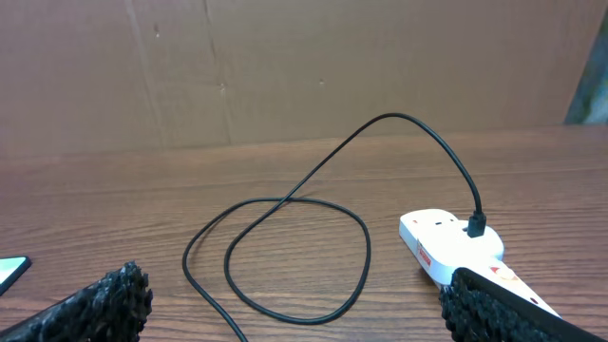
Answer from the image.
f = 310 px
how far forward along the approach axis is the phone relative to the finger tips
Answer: The along-axis distance from the fingertips to the phone works out to 20.6cm.
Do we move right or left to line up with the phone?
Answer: With respect to the fingers, the phone is located on the left.
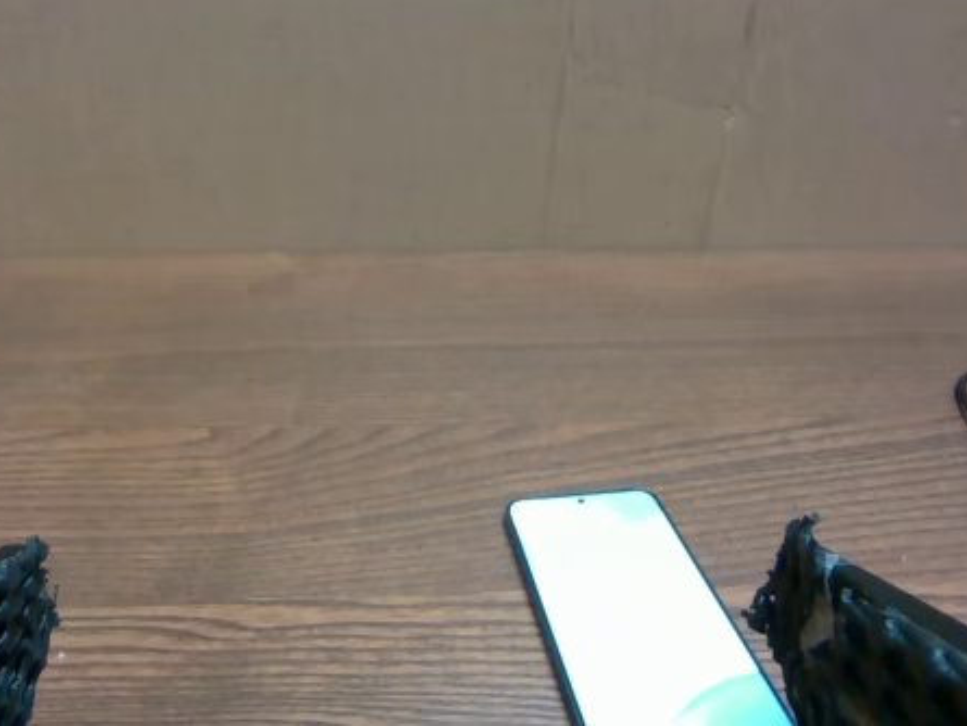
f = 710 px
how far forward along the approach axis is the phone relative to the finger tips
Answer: The along-axis distance from the fingertips to the phone works out to 11.2cm.
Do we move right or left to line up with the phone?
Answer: With respect to the fingers, the phone is located on the right.
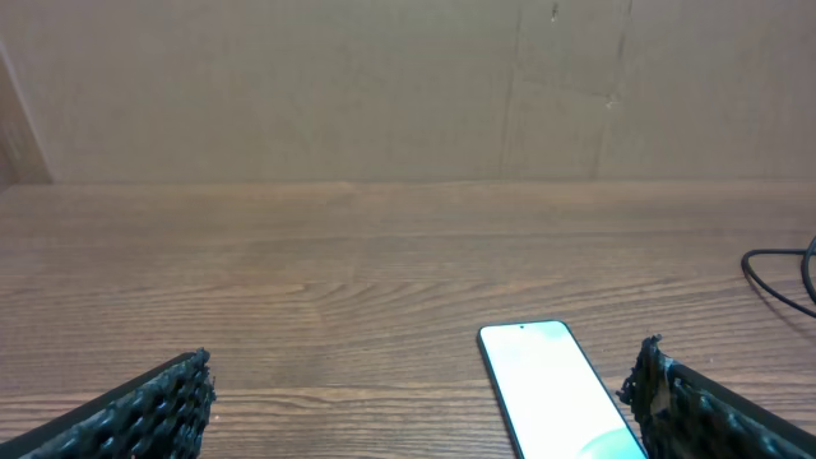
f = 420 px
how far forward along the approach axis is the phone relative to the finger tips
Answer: The along-axis distance from the fingertips to the phone works out to 11.2cm.
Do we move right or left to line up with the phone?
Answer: With respect to the fingers, the phone is located on the right.
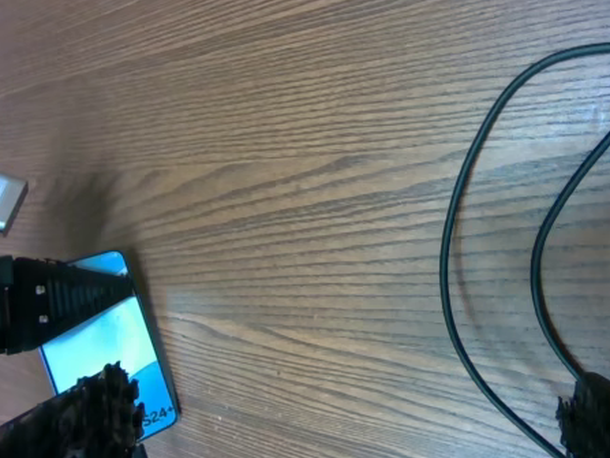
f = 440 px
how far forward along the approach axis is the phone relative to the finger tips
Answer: The along-axis distance from the fingertips to the phone works out to 22.3cm.
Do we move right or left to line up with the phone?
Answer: With respect to the fingers, the phone is located on the left.
